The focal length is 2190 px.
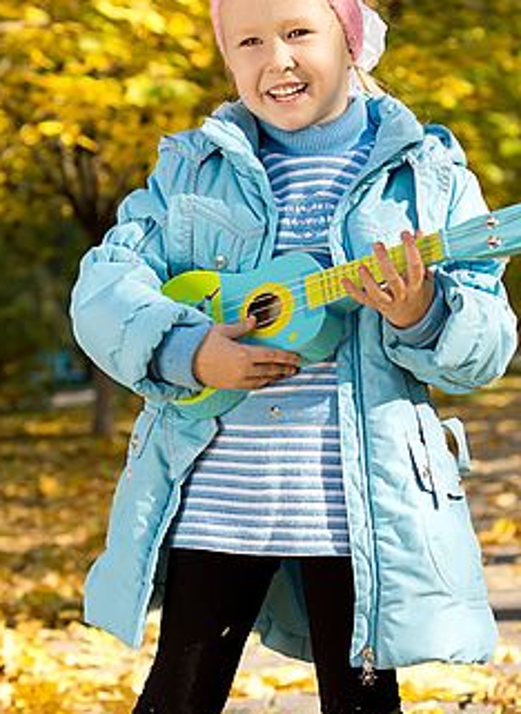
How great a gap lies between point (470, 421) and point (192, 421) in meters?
15.4

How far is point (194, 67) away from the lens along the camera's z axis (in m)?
12.7

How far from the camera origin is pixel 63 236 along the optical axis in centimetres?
2573

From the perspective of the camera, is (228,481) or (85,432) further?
(85,432)

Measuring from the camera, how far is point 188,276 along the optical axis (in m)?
3.59

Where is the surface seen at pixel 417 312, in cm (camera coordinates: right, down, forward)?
(24, -7, 331)

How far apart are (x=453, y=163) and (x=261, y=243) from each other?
1.10 feet

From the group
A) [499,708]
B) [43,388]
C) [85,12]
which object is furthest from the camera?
[43,388]

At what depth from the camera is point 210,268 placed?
361 cm

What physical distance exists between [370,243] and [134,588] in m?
0.66

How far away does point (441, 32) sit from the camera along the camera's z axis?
12721 mm

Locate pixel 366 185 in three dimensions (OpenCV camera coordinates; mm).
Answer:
(169, -274, 3514)

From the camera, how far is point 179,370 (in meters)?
3.46

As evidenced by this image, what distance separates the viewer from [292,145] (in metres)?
3.63

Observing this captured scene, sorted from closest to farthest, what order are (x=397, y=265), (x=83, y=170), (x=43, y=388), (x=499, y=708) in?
(x=397, y=265)
(x=499, y=708)
(x=83, y=170)
(x=43, y=388)

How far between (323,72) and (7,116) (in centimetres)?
1231

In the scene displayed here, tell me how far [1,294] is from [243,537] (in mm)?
18963

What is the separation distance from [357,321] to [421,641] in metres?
0.52

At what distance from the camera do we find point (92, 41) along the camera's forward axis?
928 cm

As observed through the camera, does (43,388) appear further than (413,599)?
Yes

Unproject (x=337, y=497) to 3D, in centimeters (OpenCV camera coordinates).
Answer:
(12, 22, 342)

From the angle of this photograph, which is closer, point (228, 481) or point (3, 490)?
point (228, 481)

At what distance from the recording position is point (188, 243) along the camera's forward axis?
142 inches
